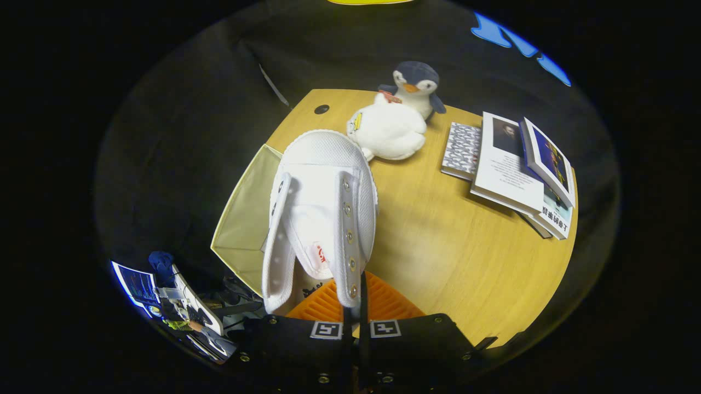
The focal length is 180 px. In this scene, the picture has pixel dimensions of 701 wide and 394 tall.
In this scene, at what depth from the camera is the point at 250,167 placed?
12.08 inches

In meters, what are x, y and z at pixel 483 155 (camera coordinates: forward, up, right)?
(0.294, 0.116, 0.266)

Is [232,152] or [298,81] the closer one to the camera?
[298,81]

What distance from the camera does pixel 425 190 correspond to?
39.0 cm

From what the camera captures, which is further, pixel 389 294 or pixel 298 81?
pixel 298 81

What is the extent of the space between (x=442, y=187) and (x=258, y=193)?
41.7 cm

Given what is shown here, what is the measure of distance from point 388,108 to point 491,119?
28.4cm

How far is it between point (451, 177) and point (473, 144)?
0.114 m

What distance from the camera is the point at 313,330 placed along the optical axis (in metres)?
0.060

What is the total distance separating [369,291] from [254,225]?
36.5cm

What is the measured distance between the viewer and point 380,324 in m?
0.066

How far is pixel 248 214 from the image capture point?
1.132 feet

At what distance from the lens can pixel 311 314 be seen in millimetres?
81

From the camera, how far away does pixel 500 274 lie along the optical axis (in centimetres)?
27.9

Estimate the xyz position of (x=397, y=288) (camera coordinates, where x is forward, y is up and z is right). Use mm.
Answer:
(328, -201, 86)

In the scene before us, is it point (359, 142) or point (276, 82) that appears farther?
point (276, 82)

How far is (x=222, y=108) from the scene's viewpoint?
54.9 centimetres

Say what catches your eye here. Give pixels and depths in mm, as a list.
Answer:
- white soft toy (389, 131): 336 mm
- plush penguin (416, 82): 274 mm
- counter (449, 246): 336 mm
